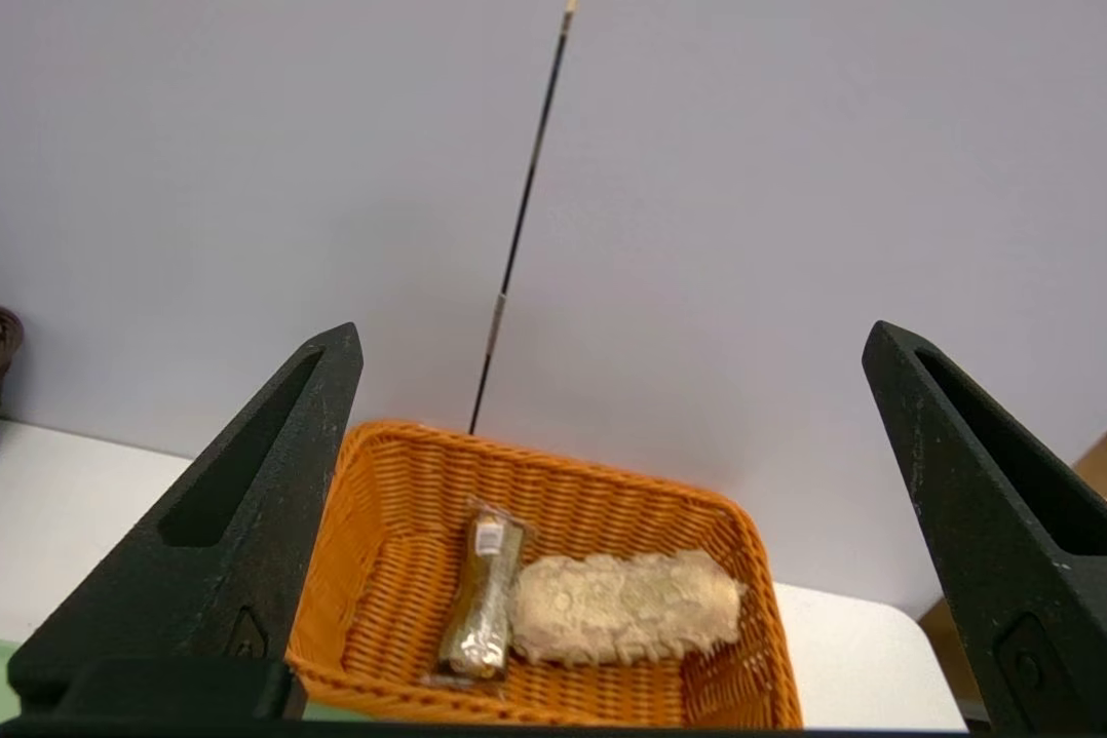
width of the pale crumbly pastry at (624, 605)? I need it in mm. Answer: 65 millimetres
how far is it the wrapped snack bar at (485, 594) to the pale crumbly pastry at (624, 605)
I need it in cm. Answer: 8.8 centimetres
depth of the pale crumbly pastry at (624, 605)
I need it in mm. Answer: 422 millimetres
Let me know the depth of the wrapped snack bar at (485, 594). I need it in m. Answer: 0.415 metres
